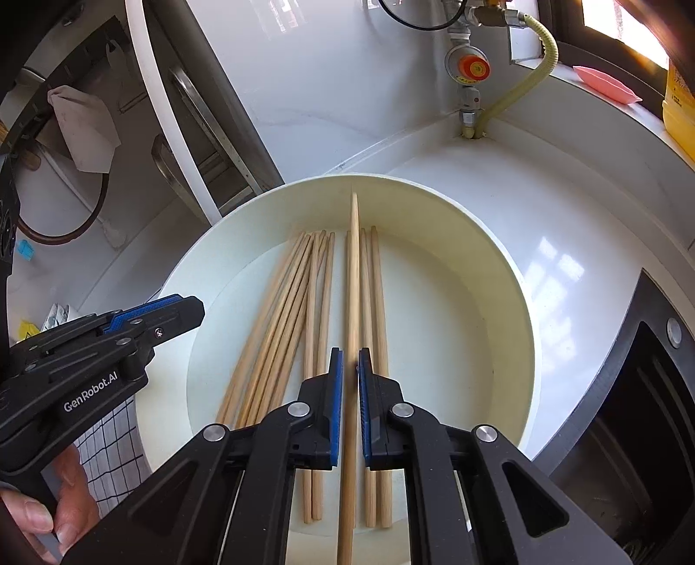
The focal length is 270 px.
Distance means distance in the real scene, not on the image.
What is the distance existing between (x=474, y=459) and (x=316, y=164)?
29.5cm

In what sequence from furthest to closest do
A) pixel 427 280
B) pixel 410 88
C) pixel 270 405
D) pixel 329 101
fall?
pixel 410 88, pixel 329 101, pixel 427 280, pixel 270 405

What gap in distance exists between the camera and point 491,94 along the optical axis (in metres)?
0.23

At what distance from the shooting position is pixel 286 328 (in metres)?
0.21

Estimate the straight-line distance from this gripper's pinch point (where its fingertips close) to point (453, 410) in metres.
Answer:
0.08

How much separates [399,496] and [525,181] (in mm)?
355

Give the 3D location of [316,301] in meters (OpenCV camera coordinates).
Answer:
(-0.027, 0.004, 0.216)

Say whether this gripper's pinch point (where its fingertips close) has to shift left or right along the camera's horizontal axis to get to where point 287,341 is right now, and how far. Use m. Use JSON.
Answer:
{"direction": "left", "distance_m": 0.049}

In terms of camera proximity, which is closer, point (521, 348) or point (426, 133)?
point (521, 348)

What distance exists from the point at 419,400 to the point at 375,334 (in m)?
0.06

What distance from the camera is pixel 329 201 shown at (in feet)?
0.75

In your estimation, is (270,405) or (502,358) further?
(270,405)

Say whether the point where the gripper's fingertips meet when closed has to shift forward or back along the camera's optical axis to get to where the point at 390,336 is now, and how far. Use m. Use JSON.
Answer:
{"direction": "forward", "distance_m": 0.060}

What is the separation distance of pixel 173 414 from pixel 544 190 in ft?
1.53

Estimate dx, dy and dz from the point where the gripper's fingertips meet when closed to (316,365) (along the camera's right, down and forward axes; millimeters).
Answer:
(-25, 14, 62)

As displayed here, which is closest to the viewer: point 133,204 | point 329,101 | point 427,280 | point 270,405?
point 270,405

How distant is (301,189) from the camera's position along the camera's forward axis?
22.1 centimetres

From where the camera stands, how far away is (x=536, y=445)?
0.14 m

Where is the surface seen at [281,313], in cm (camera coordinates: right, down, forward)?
(-5.7, 1.4, 22.1)

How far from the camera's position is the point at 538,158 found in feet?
0.86

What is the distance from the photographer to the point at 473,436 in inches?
2.52

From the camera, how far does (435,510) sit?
41 mm

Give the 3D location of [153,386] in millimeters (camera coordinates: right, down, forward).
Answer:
(-168, 77, 175)

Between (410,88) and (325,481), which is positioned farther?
(410,88)

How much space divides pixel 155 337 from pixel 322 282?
0.471ft

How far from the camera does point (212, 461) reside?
0.175 feet

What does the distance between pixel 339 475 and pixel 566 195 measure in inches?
14.98
